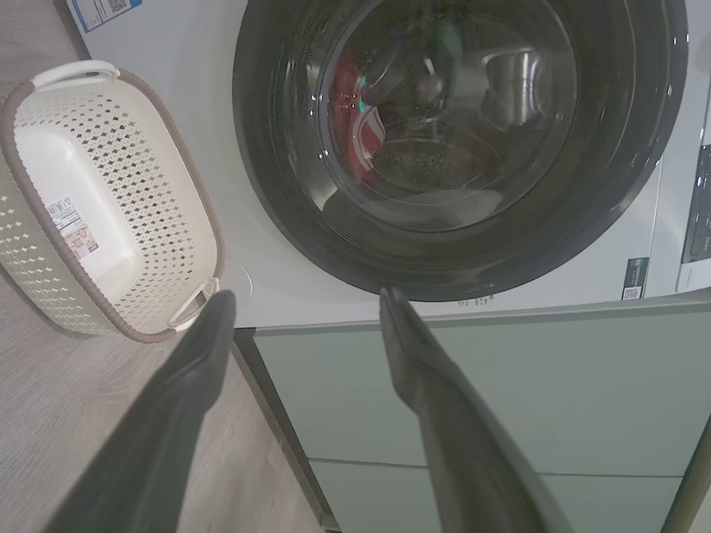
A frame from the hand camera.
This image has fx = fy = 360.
1. What is the direct line distance between the surface at (444, 309) and the surface at (706, 383)? Answer in cm.
44.9
2. What is the direct line distance between the surface at (335, 97) and the surface at (92, 354)? Answer in cm.
53.8
3. What is the direct line distance between the surface at (250, 206) and the surface at (696, 369)? Answer in cm.
77.3
4. I need to know: is the surface at (444, 309) over 40 centimetres from the camera? Answer yes or no.
yes
5. I need to know which is nearer the camera, the surface at (696, 369) or the surface at (92, 354).
surface at (92, 354)
6. Guess how far the surface at (3, 152) is from the lens. Answer in cm.
28.2
7. If I'm looking through this camera, how far away is the surface at (706, 383)? Answer in cm.
62.0
8. Where along the depth axis is the surface at (335, 97), counting from the camera? Answer in cm.
58.0
